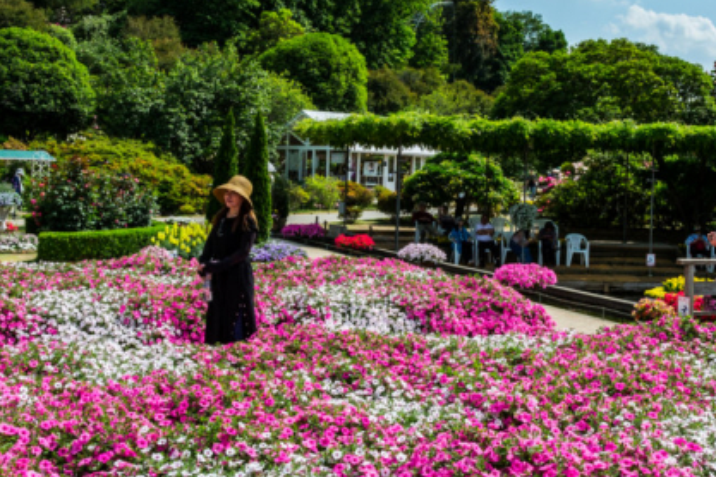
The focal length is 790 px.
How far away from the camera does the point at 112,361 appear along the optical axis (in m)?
6.16

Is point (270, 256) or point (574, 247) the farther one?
point (574, 247)

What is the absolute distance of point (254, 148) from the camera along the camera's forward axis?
16757 mm

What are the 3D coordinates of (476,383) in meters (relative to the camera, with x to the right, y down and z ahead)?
(0.77, 0.92, 5.13)

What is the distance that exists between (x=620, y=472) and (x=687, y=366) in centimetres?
248

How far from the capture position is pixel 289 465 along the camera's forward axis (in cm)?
367

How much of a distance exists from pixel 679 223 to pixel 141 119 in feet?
62.9

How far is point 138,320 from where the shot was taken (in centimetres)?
794

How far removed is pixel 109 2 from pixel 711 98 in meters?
34.4

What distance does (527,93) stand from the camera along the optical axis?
41235 millimetres

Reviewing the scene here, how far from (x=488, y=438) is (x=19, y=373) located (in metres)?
3.35

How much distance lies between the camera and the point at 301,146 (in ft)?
115

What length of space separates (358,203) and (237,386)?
24253 mm

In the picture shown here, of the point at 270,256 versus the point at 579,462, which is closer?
the point at 579,462

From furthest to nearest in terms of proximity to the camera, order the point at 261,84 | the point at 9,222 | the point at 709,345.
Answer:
1. the point at 261,84
2. the point at 9,222
3. the point at 709,345

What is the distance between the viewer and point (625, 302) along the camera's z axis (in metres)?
9.98

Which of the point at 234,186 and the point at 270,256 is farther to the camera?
the point at 270,256

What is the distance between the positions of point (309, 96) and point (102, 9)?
1376cm

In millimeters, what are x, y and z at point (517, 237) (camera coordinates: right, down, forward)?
(3090, -23, 15071)

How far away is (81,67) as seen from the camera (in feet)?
110

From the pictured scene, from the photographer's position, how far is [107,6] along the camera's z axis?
47037 mm

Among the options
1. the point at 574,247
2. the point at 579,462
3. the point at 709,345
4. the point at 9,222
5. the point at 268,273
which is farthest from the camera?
the point at 9,222

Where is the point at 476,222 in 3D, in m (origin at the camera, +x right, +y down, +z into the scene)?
(2.95, -0.42, 19.42)
